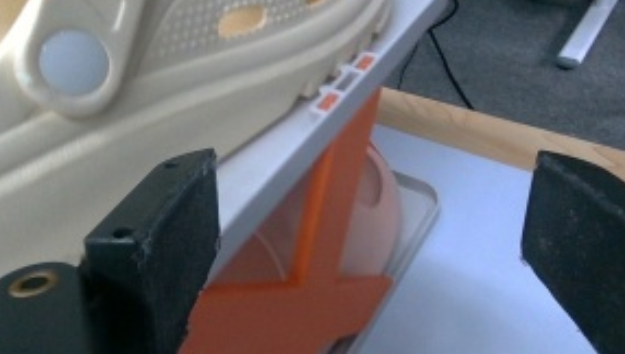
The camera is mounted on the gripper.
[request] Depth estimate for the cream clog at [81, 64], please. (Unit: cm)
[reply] 12
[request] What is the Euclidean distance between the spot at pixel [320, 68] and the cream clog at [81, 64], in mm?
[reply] 81
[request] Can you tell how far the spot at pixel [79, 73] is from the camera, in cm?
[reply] 12
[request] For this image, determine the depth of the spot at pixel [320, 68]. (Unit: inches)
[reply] 7
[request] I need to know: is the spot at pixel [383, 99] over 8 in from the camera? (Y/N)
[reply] Y
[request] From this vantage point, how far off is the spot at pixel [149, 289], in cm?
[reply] 7
